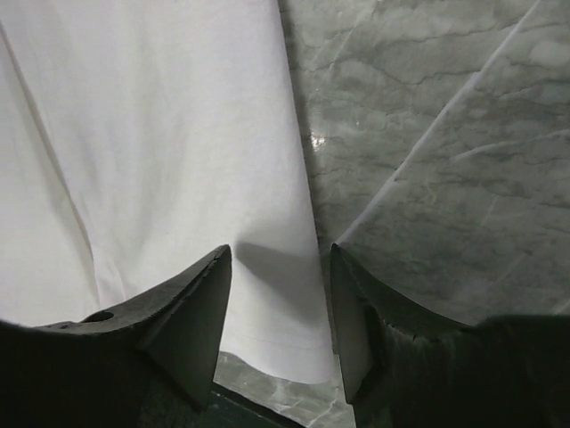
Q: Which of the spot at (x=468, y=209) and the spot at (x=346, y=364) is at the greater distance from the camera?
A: spot at (x=468, y=209)
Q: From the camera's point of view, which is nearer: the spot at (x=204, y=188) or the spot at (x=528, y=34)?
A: spot at (x=528, y=34)
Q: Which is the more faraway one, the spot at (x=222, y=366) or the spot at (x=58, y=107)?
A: spot at (x=222, y=366)
